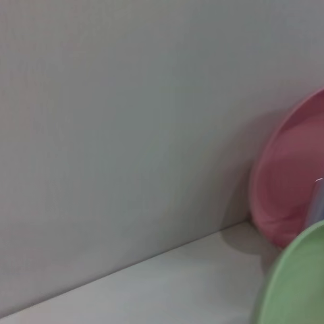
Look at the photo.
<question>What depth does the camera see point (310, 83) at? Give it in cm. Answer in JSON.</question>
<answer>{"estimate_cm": 47.4}</answer>
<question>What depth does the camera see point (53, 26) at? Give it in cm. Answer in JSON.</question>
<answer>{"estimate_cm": 30.1}</answer>
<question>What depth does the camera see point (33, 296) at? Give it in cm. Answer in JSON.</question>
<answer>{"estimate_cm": 43.3}</answer>
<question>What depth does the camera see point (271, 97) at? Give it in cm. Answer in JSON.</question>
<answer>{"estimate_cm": 45.2}</answer>
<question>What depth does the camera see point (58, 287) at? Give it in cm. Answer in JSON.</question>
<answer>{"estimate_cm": 44.3}</answer>
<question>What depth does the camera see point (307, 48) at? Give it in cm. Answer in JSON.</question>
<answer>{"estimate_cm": 44.3}</answer>
